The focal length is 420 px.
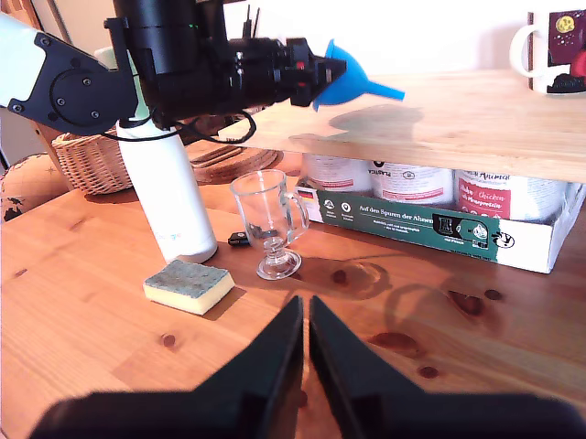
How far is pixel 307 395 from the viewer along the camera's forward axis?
333 millimetres

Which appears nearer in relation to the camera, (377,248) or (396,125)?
(396,125)

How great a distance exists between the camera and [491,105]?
17.17 inches

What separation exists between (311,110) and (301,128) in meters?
0.074

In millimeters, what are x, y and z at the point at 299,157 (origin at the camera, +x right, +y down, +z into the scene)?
(2, -123, 828)

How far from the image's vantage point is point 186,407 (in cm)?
5.5

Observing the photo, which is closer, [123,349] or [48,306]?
[123,349]

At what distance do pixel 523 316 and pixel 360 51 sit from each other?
62.6cm

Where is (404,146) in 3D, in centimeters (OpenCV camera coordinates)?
(9.8, -6.8, 38.9)

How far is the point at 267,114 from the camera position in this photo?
58.5 cm

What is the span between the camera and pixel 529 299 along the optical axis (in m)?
0.375

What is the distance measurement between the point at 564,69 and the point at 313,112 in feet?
0.910

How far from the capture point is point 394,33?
2.501ft

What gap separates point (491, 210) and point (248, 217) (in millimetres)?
243

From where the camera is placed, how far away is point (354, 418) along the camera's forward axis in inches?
2.76

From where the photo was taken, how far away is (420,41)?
0.740 m

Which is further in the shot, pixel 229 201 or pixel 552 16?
pixel 229 201

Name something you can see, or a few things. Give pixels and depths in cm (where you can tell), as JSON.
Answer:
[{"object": "funnel", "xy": [353, 80], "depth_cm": 44.5}, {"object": "shelf", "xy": [458, 120], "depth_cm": 41.8}, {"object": "glass cup", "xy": [266, 219]}]
